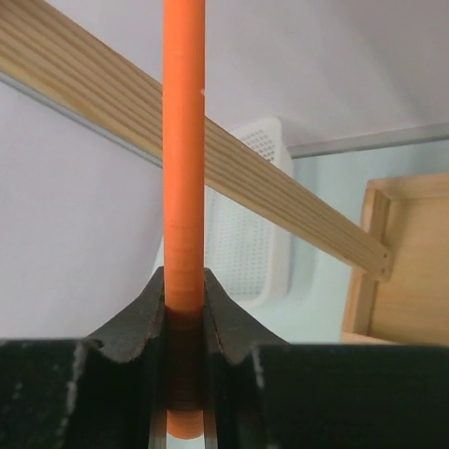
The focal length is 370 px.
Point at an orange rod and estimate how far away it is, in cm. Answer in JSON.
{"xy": [181, 187], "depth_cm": 9.4}
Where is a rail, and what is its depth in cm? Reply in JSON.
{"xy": [167, 151], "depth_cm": 9.4}
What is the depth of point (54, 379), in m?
0.032
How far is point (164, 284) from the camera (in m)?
0.113
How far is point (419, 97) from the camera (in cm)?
50.7
